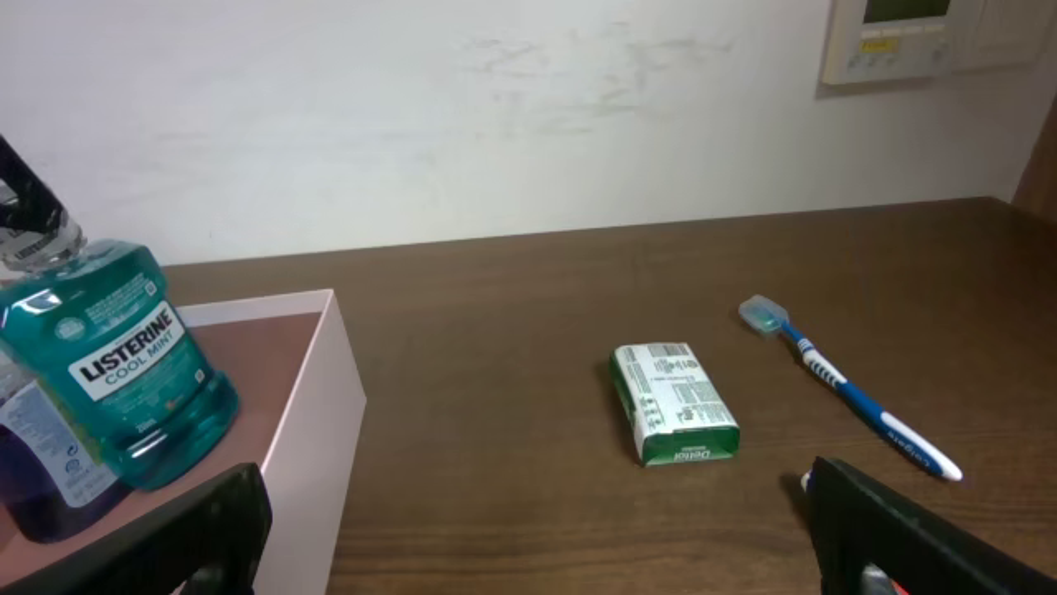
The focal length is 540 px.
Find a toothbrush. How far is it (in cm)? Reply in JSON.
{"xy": [765, 314], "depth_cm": 42.0}
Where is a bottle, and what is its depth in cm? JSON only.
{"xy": [93, 331], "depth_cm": 25.9}
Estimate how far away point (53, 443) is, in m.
0.276
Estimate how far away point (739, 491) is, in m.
0.294
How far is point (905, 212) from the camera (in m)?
0.607
